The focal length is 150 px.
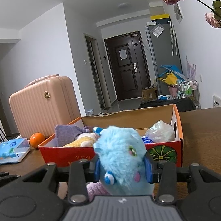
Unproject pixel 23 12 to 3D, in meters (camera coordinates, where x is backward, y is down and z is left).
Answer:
(-2.164, -1.981, 1.781)

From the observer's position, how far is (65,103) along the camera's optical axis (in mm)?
559

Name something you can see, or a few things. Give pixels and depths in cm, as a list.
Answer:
- fluffy blue plush toy (121, 155): 10.7 cm

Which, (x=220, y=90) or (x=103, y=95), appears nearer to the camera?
(x=220, y=90)

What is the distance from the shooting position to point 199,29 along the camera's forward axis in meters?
1.150

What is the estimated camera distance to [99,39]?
4237 mm

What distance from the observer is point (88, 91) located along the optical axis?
3223 millimetres

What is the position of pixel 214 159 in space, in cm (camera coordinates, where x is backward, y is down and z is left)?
(-22.8, 9.4, -20.1)

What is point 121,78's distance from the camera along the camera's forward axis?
15.556 feet

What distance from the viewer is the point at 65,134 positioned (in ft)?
1.258

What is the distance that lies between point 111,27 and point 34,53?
101.75 inches

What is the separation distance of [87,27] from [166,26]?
79.34 inches

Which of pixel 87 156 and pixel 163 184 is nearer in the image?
pixel 163 184

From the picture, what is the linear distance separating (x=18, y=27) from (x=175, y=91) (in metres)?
3.698

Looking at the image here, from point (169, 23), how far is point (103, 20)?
2.393 metres

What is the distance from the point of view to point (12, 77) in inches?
125.88

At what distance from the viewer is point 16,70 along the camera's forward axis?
3.100m

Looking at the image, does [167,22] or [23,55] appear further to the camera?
[23,55]
